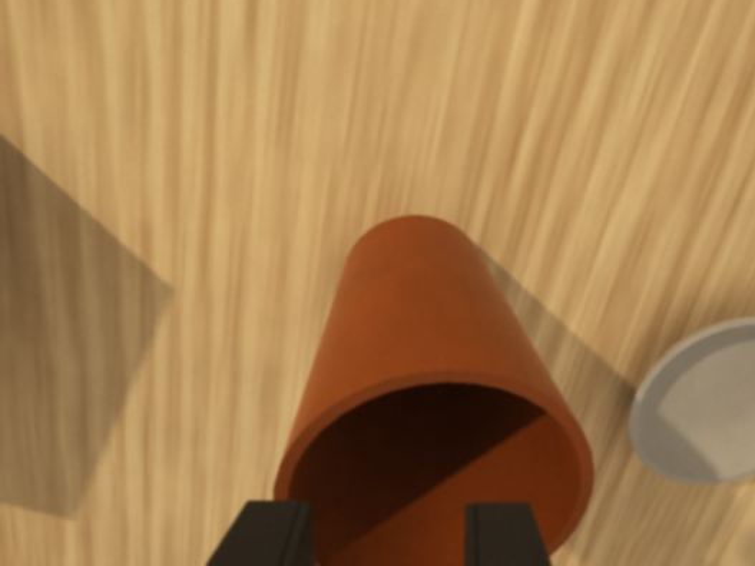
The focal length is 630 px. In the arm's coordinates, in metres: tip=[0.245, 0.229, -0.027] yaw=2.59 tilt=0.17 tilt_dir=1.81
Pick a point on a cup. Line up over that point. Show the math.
Cup: at (427, 434)
Where the gripper would land: (385, 358)
Gap right in the picture: about 0.011 m
Gap up in the picture: about -0.056 m
Picture right, in the arm's axes = (cos(yaw), sin(yaw)) = (cos(2.59), sin(2.59)) = (-0.852, 0.524)
Picture up, in the arm's axes = (-sin(yaw), cos(yaw)) = (-0.524, -0.852)
Move = gap right * picture right + gap up * picture up = 0.011 * (-0.852, 0.524) + (-0.056) * (-0.524, -0.852) = (0.020, 0.053) m
New position = tip + move = (0.245, 0.229) + (0.020, 0.053) = (0.265, 0.282) m
Distance to move = sqrt(0.020^2 + 0.053^2) = 0.057 m
Lined up before moving (within 0.02 m)? 0.057 >= 0.02, so no
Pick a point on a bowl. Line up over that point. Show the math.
Bowl: at (731, 400)
Where the gripper would land: (385, 358)
Gap right in the picture: about 0.140 m
Gap up in the picture: about -0.094 m
Picture right, in the arm's axes = (cos(yaw), sin(yaw)) = (cos(2.59), sin(2.59)) = (-0.852, 0.524)
Picture up, in the arm's axes = (-sin(yaw), cos(yaw)) = (-0.524, -0.852)
Move = gap right * picture right + gap up * picture up = 0.140 * (-0.852, 0.524) + (-0.094) * (-0.524, -0.852) = (-0.070, 0.153) m
New position = tip + move = (0.245, 0.229) + (-0.070, 0.153) = (0.175, 0.382) m
Distance to move = sqrt((-0.070)^2 + 0.153^2) = 0.168 m
Lined up before moving (within 0.02 m)? 0.168 >= 0.02, so no
